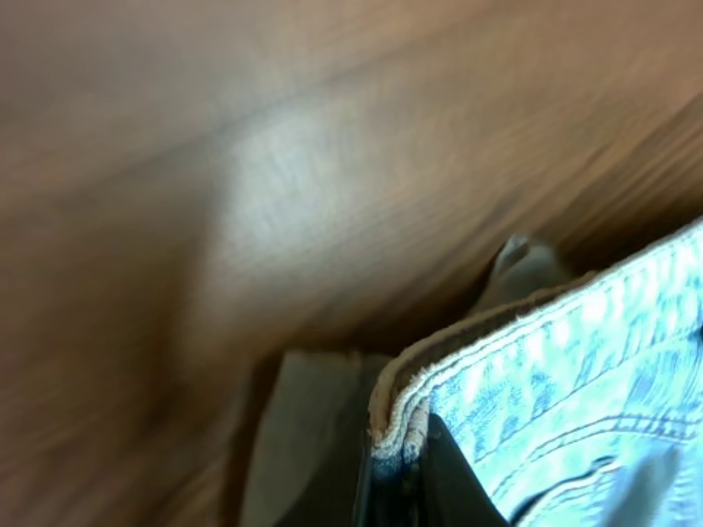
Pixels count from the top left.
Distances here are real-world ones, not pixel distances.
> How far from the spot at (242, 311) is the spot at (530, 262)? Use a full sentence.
Measured point to point, the spot at (530, 262) and the spot at (242, 311) are 15.3 cm apart.
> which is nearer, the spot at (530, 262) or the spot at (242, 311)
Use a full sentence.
For the spot at (530, 262) versus the spot at (242, 311), closer to the camera is the spot at (242, 311).
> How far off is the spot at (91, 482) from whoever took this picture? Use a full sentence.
The spot at (91, 482) has a depth from the camera of 21.1 cm.
